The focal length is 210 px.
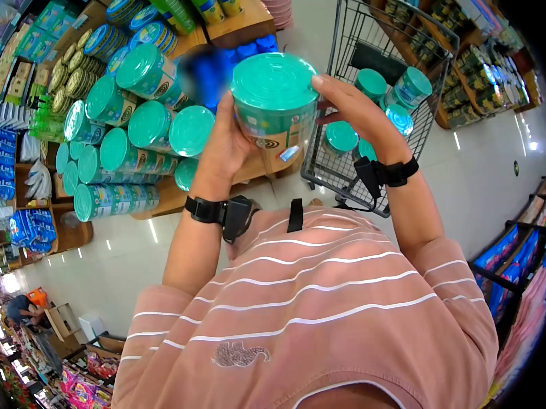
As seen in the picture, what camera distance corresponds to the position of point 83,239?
1443 millimetres

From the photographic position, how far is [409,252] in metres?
0.32

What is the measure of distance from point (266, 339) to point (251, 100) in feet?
0.90

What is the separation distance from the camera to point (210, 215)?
0.32 metres

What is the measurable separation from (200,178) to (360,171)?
25.6 centimetres

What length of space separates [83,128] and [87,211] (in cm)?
28.5

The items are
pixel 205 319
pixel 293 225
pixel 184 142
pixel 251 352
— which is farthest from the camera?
pixel 184 142

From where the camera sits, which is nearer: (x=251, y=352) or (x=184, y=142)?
(x=251, y=352)

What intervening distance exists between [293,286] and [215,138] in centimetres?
22.2

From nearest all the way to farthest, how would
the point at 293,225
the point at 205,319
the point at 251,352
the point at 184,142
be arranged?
the point at 251,352 → the point at 205,319 → the point at 293,225 → the point at 184,142

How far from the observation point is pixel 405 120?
0.68 m

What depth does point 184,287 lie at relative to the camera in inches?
11.78

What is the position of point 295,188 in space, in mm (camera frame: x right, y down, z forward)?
(144, -102, 1316)

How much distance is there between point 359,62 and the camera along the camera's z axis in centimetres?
71.4

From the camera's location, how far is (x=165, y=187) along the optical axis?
90.8cm

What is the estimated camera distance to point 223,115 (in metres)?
0.27

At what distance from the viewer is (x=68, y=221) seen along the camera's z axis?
53.08 inches

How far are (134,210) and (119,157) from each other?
34.8 cm

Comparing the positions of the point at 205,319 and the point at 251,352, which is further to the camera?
the point at 205,319

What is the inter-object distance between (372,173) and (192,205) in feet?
0.97

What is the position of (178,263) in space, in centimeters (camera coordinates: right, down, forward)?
(-14.9, 9.5, 30.1)

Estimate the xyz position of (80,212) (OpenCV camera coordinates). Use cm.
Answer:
(-66.8, 2.9, 50.2)

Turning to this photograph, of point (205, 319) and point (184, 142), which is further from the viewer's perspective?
point (184, 142)
